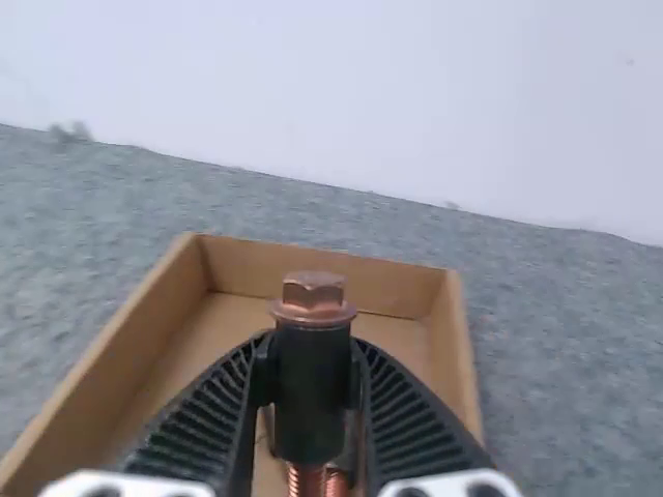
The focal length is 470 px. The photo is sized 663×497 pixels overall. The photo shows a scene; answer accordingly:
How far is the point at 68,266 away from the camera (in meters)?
0.292

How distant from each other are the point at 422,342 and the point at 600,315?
4.82 inches

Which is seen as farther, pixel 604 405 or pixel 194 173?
pixel 194 173

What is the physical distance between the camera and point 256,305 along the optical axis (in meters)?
0.274

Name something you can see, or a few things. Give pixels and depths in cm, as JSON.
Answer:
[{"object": "open cardboard box", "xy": [198, 281], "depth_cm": 26.5}]

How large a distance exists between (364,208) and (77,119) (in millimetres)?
283

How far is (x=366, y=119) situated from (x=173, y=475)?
33.2cm

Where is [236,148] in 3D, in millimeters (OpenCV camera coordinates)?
(-93, -89, 412)

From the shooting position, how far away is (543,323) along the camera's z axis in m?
0.283

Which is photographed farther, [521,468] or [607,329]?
[607,329]

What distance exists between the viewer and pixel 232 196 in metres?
0.379

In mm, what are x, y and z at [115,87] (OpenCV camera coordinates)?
(-196, -141, 407)

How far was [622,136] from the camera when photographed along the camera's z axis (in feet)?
1.106

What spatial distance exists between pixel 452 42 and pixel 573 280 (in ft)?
0.606

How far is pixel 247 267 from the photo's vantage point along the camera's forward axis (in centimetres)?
26.9

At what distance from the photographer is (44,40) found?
398 millimetres

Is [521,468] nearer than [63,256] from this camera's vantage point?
Yes

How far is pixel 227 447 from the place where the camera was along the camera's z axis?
0.272 ft
